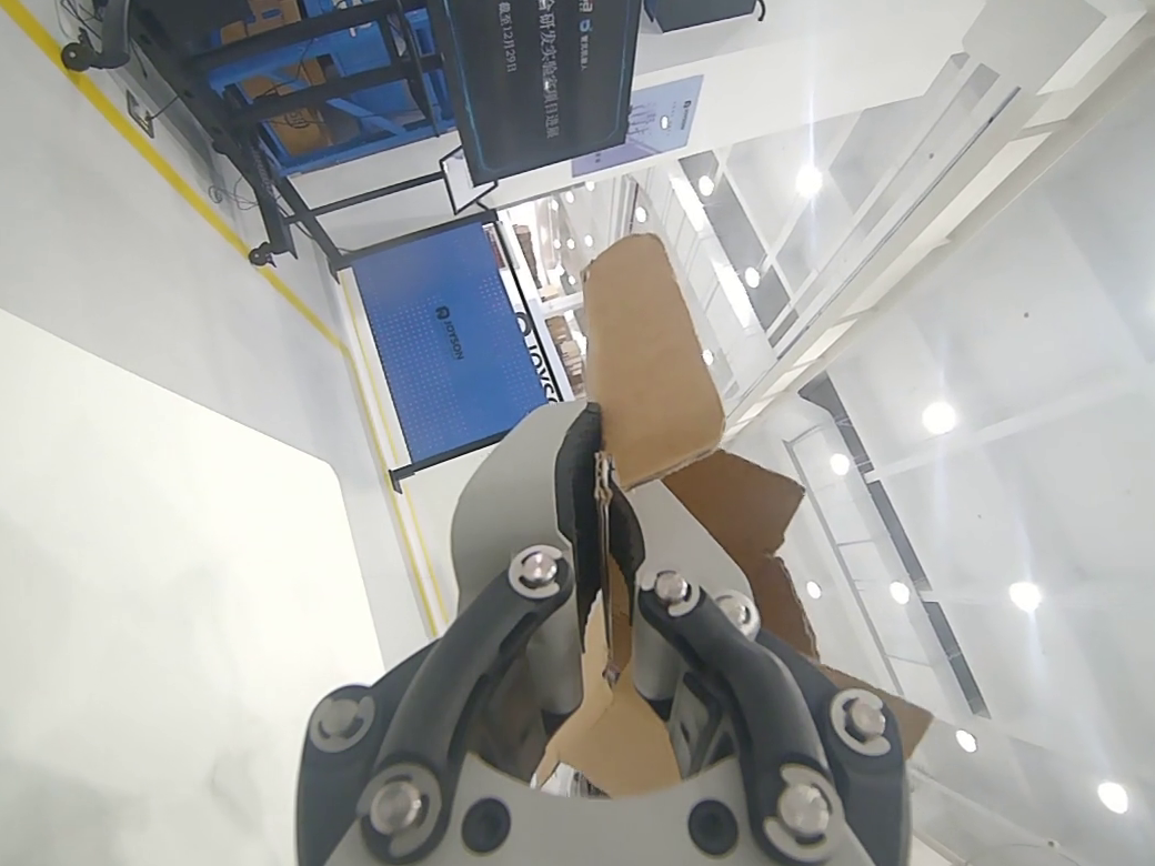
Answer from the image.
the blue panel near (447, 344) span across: 86.3 centimetres
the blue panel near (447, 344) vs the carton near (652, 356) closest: the carton
